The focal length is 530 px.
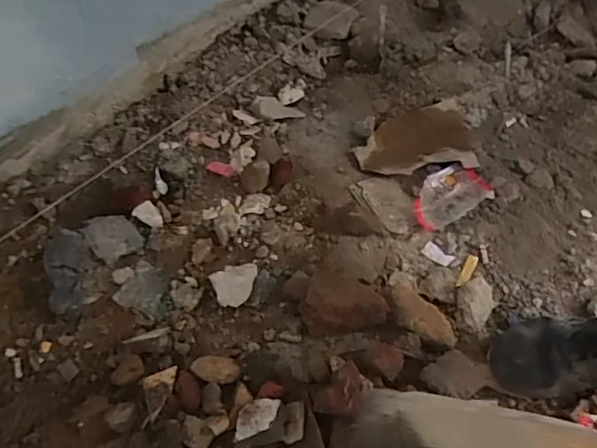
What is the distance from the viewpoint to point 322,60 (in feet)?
3.58

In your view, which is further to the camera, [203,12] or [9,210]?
[203,12]

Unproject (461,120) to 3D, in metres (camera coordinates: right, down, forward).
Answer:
(0.298, -0.189, 0.980)

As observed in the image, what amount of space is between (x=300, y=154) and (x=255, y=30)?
1.021 ft

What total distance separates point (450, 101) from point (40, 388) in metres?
0.83

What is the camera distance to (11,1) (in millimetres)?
703

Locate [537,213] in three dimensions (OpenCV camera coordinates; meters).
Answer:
(0.391, -0.018, 0.878)

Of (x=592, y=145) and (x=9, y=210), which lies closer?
(x=9, y=210)

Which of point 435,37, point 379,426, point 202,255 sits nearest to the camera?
point 379,426

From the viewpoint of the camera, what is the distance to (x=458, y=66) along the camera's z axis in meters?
1.06

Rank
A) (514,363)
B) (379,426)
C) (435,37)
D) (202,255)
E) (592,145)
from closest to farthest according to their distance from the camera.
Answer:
(379,426), (514,363), (202,255), (592,145), (435,37)

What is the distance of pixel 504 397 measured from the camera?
743 millimetres

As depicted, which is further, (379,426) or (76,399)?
(76,399)

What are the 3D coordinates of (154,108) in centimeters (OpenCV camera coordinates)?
(-26.7, -21.5, 98.7)

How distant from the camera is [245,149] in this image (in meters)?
0.94

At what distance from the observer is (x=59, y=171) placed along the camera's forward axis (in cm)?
89.5

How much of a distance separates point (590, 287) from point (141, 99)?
2.683 feet

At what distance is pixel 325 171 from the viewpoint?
0.89m

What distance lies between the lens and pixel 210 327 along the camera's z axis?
30.96 inches

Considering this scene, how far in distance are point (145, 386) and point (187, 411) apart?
0.216ft

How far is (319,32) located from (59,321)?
0.73 m

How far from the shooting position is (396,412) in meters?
0.50

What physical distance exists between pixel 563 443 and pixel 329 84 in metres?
0.78
